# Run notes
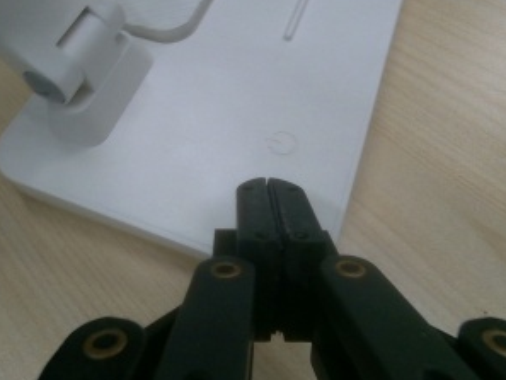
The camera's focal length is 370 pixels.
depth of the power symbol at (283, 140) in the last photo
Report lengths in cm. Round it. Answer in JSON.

{"answer_cm": 13}

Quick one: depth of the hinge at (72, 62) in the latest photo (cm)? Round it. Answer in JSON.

{"answer_cm": 12}

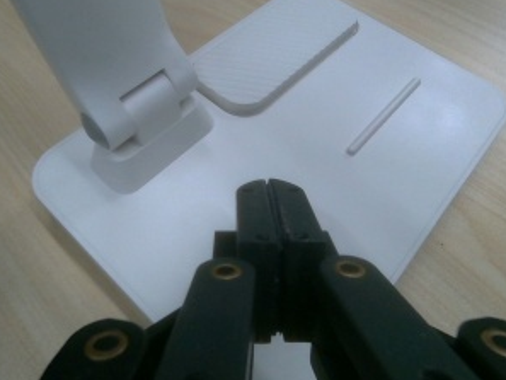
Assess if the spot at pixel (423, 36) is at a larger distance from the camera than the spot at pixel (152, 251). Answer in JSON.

{"answer": true}

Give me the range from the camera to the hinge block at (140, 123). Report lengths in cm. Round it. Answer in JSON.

{"answer_cm": 11}

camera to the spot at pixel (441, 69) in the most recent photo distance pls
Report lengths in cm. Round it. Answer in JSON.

{"answer_cm": 17}

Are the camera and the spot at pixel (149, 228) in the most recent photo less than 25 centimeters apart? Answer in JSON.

{"answer": true}

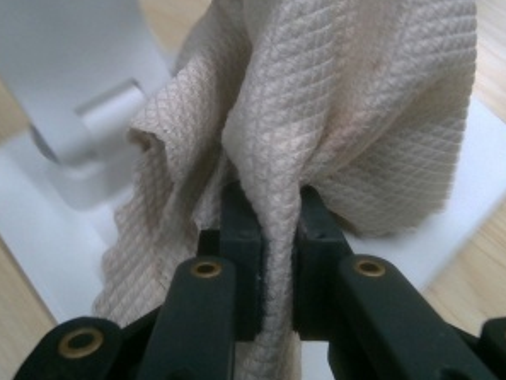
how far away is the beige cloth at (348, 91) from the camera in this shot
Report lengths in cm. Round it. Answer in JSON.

{"answer_cm": 8}

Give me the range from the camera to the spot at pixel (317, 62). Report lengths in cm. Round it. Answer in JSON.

{"answer_cm": 8}

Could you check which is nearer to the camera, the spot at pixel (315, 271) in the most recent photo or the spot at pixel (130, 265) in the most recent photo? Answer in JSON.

{"answer": "spot at pixel (315, 271) in the most recent photo"}

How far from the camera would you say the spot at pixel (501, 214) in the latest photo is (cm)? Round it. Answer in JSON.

{"answer_cm": 15}

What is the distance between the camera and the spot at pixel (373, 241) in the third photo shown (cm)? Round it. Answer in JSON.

{"answer_cm": 13}

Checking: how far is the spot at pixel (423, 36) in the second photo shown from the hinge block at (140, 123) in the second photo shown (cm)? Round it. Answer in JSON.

{"answer_cm": 17}

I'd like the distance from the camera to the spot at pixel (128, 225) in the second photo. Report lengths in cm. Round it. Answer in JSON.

{"answer_cm": 12}

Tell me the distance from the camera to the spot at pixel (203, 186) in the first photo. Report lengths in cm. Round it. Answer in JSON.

{"answer_cm": 12}

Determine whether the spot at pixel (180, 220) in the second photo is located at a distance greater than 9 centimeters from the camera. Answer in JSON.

{"answer": true}

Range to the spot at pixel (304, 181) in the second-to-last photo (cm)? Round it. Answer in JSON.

{"answer_cm": 14}

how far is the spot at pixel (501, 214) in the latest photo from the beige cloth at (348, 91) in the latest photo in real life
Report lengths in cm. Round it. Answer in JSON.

{"answer_cm": 11}

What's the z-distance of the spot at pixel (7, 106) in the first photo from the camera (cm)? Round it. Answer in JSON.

{"answer_cm": 16}

